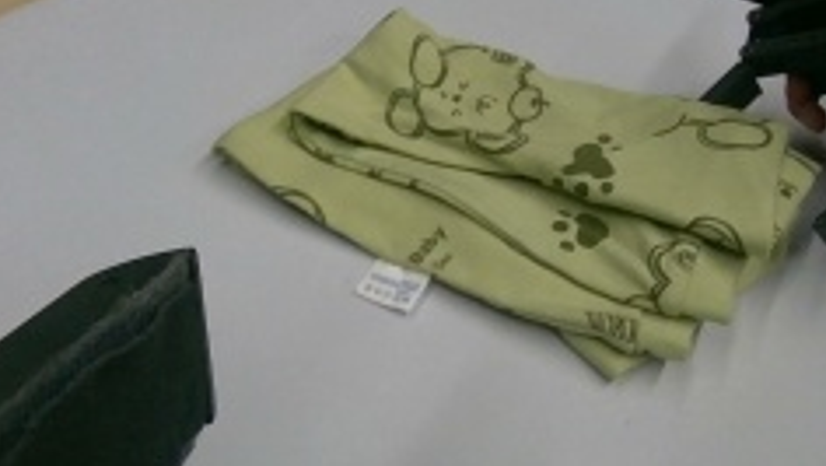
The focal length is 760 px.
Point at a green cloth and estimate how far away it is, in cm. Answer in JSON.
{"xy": [593, 201], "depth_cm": 34.1}
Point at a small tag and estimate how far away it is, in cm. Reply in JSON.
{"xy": [393, 289], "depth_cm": 31.3}
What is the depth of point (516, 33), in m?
0.48
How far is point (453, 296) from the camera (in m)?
0.32
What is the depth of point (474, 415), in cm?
28.2
